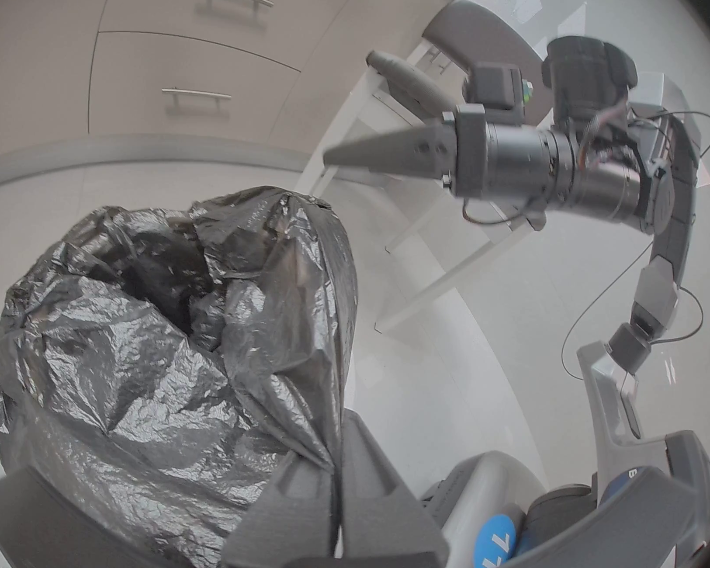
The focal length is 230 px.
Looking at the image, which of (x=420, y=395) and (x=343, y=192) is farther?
(x=343, y=192)

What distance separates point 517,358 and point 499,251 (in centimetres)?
87.5

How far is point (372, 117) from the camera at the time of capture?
0.277 m

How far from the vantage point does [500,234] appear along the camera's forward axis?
1.150 ft

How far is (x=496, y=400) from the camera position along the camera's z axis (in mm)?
801

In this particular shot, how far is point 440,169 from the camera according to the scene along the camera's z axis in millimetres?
103

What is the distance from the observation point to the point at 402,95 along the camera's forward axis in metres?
0.244

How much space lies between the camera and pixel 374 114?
0.273 meters

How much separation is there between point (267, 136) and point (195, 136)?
199mm

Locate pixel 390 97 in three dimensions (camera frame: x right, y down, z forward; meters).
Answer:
(0.053, -0.251, 0.254)

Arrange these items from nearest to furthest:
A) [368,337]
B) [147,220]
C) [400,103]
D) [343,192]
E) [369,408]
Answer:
[147,220] < [400,103] < [369,408] < [368,337] < [343,192]

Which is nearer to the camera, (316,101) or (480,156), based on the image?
(480,156)

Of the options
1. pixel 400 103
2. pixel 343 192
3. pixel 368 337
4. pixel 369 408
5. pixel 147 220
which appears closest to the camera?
pixel 147 220

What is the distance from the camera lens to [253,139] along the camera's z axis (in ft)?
1.727

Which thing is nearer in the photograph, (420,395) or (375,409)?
(375,409)

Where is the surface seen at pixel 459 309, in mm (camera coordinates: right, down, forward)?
(483, 116, 993)

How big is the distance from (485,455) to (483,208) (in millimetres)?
390

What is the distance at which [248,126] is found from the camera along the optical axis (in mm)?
481

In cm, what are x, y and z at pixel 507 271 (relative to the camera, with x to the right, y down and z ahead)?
(69.0, -6.2, 92.5)

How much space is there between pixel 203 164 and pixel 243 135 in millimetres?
157

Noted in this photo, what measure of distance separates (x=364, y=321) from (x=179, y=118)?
67.1 centimetres

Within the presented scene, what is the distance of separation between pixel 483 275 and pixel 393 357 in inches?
27.75

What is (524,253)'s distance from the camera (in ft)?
2.844
